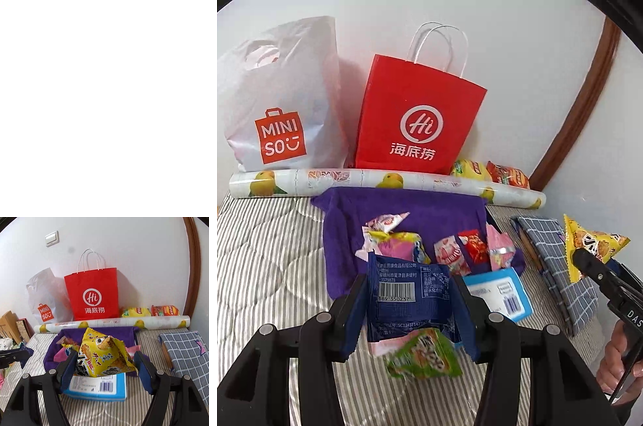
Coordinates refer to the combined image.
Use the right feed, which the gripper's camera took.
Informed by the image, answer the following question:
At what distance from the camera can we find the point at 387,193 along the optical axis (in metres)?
0.38

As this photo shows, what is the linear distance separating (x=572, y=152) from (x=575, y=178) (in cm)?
10.3

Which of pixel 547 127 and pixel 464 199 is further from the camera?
pixel 547 127

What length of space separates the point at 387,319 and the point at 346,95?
0.45 metres

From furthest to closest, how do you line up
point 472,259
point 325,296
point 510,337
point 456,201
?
point 456,201, point 472,259, point 325,296, point 510,337

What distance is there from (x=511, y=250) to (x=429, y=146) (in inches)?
10.30

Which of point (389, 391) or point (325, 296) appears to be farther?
point (325, 296)

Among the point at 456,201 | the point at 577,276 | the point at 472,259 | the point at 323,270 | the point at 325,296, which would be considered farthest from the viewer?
the point at 456,201

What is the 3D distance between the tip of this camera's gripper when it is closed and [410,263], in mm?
18

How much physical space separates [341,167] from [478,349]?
0.42m

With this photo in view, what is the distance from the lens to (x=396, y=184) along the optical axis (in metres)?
0.38

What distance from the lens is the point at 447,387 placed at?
18.9 cm

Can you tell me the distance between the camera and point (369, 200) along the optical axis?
363 millimetres

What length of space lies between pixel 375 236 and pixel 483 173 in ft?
1.35

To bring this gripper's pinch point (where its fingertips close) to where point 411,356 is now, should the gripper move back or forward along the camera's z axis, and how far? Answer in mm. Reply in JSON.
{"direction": "forward", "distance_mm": 35}

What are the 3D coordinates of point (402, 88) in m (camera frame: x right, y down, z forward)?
(-0.042, -0.219, 0.304)

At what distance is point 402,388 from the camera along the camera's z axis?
0.17 metres

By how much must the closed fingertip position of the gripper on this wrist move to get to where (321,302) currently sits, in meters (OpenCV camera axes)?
(-0.127, 0.073, 0.091)

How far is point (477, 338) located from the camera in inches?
2.59

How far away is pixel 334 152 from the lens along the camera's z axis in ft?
1.14

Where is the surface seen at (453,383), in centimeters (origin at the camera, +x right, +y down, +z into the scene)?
(3.9, 22.4, 19.5)

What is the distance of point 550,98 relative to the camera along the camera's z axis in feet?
1.67

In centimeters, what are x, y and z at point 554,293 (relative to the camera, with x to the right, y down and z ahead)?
(29.5, 17.6, 37.7)

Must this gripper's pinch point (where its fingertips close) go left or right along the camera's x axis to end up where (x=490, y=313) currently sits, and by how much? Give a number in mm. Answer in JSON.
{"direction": "right", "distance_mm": 41}

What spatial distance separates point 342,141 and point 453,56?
324mm

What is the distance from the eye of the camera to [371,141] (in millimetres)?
366
